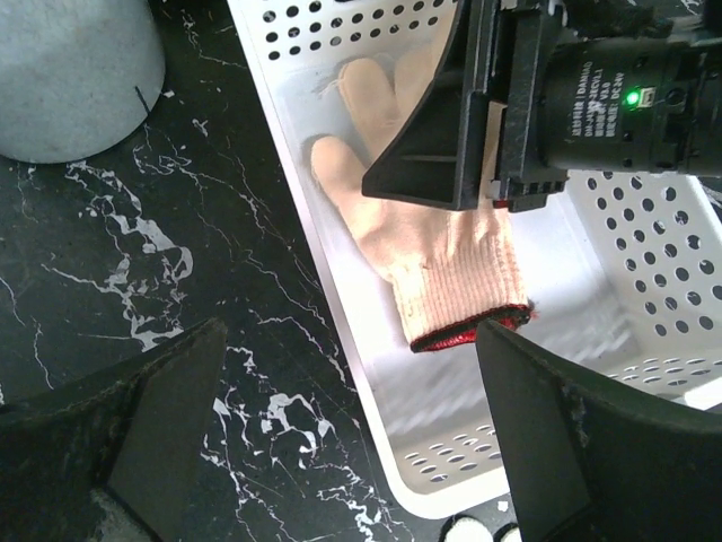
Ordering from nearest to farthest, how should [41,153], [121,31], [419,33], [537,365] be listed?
[537,365] → [121,31] → [41,153] → [419,33]

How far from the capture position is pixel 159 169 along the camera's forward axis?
294 millimetres

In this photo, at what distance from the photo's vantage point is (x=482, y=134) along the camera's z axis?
0.20 meters

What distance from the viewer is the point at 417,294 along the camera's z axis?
270 mm

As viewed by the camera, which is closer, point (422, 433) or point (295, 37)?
point (422, 433)

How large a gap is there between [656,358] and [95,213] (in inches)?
14.45

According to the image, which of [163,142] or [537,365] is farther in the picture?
[163,142]

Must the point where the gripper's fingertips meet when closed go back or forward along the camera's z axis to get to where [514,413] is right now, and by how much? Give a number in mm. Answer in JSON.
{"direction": "back", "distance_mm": 36}

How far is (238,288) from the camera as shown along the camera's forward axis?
0.28 metres

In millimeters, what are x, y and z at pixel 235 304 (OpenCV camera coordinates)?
(-73, 18, 277)

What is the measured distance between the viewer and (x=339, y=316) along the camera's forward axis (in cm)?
19.7

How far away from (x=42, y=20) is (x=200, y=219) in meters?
0.13

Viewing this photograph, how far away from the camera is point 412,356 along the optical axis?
0.909 ft

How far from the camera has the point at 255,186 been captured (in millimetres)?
298

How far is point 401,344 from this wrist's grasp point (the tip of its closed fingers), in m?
0.14

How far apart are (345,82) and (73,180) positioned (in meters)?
0.19

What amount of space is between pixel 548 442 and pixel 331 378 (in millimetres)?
189

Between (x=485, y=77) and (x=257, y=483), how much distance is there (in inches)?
9.53

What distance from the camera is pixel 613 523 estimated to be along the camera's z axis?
0.07 metres

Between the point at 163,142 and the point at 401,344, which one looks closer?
the point at 401,344

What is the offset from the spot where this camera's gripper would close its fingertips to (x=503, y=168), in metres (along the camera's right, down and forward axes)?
(0.067, -0.065, 0.045)

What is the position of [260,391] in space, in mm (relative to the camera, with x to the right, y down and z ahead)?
(-56, 70, 266)

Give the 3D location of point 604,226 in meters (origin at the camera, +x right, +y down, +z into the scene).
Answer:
(0.170, -0.033, 0.296)

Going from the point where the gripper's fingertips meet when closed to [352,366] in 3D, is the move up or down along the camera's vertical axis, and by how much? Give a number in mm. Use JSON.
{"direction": "down", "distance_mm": 21}

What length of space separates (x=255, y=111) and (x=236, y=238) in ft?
0.31

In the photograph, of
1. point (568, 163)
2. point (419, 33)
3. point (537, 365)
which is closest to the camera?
point (537, 365)

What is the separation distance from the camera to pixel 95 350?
0.26 metres
